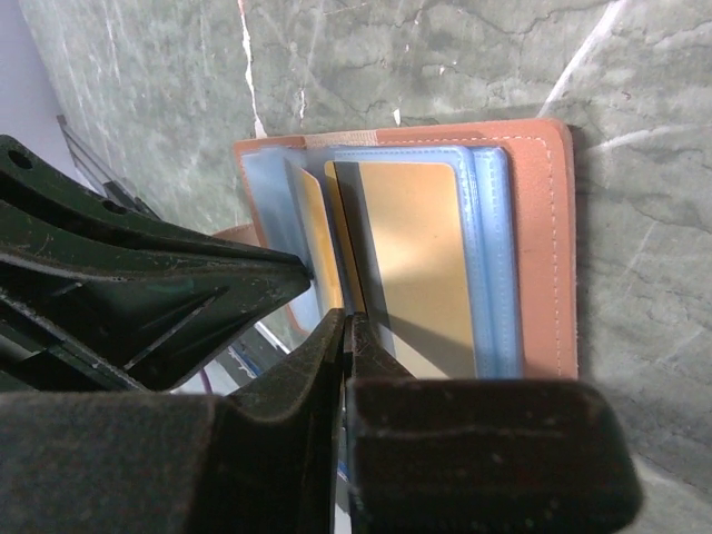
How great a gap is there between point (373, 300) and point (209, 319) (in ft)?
0.23

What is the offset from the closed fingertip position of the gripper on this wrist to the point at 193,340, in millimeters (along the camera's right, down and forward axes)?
(-68, 15, 32)

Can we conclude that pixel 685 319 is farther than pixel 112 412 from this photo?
Yes

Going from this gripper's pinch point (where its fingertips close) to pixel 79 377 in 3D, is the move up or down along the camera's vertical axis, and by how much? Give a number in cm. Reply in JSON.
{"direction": "down", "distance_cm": 2.4}

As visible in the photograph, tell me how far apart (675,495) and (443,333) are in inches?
2.72

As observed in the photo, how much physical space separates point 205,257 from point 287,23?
8.9cm

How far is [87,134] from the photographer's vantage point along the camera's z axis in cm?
48.9

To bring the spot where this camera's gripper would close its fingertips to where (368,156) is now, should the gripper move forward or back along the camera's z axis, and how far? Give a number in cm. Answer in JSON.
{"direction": "back", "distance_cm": 2.1}

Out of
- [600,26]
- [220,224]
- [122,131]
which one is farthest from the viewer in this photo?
[122,131]

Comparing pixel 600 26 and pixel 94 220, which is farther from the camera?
pixel 94 220

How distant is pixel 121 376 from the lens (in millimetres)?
162

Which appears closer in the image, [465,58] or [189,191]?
[465,58]

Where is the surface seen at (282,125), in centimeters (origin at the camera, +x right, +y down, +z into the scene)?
(-3.3, -5.6, 17.5)

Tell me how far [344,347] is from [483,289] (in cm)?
3.9

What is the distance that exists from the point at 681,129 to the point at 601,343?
0.170 feet

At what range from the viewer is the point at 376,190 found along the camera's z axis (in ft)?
0.43

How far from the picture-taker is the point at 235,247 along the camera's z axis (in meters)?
0.18

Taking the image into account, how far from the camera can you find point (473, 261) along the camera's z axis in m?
0.11

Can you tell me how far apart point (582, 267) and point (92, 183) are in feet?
2.10

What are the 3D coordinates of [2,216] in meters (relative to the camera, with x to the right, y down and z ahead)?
(-0.106, -0.014, 0.127)

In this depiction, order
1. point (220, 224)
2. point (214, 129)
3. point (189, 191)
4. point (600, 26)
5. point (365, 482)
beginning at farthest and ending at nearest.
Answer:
point (189, 191) > point (220, 224) > point (214, 129) > point (600, 26) > point (365, 482)

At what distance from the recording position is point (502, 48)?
3.77 inches

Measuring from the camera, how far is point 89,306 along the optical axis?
6.02 inches

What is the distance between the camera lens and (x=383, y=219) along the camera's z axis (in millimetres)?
133

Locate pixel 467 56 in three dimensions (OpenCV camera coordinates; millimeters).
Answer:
(24, -49, 103)

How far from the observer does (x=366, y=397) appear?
0.109 feet

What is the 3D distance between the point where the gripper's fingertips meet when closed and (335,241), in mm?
27
